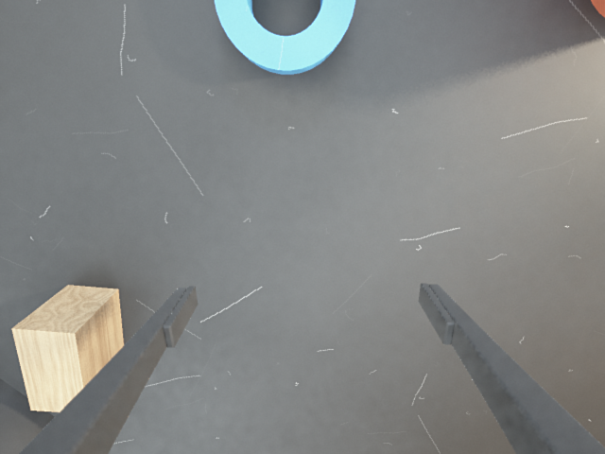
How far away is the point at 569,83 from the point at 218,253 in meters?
0.21

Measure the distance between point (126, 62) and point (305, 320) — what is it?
173mm

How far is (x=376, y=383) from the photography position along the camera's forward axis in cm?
23.0

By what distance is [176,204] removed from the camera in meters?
0.18

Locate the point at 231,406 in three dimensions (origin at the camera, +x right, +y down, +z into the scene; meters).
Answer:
(-0.051, 0.129, 0.236)

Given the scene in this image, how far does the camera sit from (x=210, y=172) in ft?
0.58

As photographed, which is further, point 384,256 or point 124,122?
point 384,256

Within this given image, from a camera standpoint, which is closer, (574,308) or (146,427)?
(574,308)

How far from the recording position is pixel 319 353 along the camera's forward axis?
0.22 metres

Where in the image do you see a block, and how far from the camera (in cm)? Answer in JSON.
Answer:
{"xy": [67, 343], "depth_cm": 16.4}

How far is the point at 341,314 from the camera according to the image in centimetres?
21.0

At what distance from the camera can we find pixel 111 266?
7.72 inches

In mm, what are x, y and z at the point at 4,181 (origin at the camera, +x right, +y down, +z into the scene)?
(-162, -25, 177)

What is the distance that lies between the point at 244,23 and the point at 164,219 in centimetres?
10.9

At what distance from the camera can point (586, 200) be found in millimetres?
186

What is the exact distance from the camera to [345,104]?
167 millimetres

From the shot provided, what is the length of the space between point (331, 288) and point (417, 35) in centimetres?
14.3

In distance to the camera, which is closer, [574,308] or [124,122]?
[124,122]
